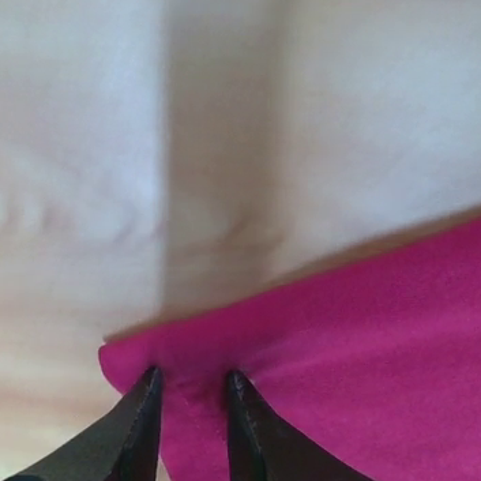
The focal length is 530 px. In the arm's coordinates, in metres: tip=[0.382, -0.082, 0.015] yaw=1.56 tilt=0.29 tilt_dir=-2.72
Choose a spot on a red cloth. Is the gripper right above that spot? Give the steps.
Red cloth: at (453, 361)
Where the gripper would land: (193, 384)
Offset right in the picture ≈ 0.065 m
Offset up in the picture ≈ 0.018 m
Picture right, in the arm's axes = (cos(yaw), sin(yaw)) = (cos(1.56), sin(1.56)) = (0.011, 1.000)
Picture up, in the arm's axes = (-sin(yaw), cos(yaw)) = (-1.000, 0.011)
Move = offset right × picture right + offset up × picture up = 0.065 × (0.011, 1.000) + 0.018 × (-1.000, 0.011) = (-0.017, 0.065) m
Goal = tip + move = (0.382, -0.082) + (-0.017, 0.065) = (0.365, -0.017) m
Distance to move = √((-0.017)² + 0.065²) = 0.067 m
Lined up (within 0.02 m)? 0.067 ≥ 0.02, so no
